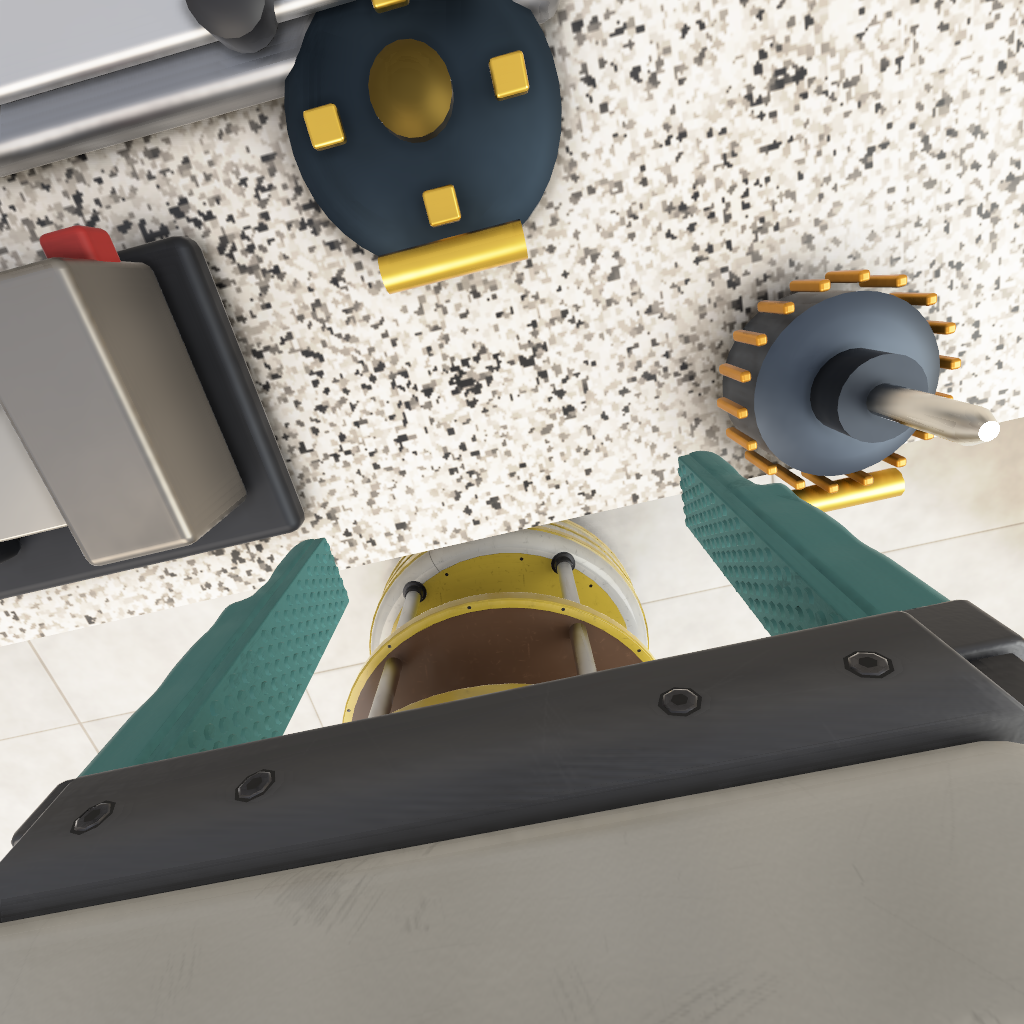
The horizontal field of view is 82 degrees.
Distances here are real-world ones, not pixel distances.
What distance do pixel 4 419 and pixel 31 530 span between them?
0.061m

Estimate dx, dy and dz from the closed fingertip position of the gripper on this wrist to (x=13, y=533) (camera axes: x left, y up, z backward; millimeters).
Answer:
(269, -5, -134)

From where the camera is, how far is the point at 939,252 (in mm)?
344

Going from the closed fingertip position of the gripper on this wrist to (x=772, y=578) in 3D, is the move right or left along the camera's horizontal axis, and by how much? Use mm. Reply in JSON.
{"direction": "right", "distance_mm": 54}

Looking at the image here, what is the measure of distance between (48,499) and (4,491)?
2.2cm

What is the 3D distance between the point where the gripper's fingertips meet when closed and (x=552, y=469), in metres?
0.206

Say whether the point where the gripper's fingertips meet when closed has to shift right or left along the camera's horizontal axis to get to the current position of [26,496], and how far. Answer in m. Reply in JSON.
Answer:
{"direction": "left", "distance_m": 0.255}

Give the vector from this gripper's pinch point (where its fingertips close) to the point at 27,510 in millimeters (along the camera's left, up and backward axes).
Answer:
(257, 7, -129)

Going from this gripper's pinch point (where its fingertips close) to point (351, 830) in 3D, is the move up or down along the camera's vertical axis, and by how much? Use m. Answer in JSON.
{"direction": "down", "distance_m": 0.026}

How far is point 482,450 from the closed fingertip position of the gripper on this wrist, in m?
0.202

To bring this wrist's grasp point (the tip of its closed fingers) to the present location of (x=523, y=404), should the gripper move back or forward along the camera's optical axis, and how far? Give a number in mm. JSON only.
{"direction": "forward", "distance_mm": 186}

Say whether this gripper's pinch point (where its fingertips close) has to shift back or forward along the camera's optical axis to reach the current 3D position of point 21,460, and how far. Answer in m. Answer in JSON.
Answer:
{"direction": "forward", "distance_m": 0.119}

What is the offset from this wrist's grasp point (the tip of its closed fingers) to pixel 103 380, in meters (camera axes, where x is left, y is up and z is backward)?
(0.184, 0.066, -0.082)

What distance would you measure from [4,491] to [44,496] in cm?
2.0

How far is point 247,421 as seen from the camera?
1.150 feet

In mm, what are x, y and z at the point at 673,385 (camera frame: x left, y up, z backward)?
(-101, 79, -369)

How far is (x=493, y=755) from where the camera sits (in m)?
0.065

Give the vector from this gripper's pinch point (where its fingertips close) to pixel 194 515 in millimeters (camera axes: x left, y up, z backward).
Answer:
(161, 4, -117)

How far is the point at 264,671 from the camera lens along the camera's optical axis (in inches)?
5.25

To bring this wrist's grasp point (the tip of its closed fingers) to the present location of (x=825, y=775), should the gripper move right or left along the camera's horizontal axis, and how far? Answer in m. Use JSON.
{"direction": "right", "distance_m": 0.030}
